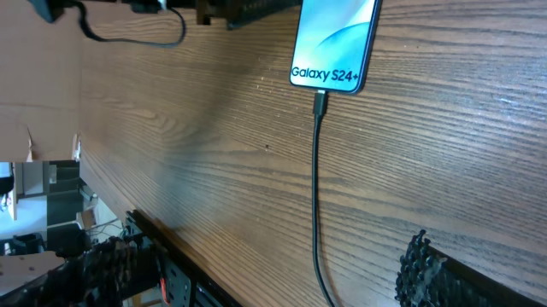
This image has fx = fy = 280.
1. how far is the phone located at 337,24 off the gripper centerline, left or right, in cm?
5.6 centimeters to the right
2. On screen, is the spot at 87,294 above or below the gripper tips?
below
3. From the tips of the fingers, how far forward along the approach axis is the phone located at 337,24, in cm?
approximately 19.0 centimeters
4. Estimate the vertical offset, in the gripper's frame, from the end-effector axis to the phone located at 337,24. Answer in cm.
7.3 centimeters up
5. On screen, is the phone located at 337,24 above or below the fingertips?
above
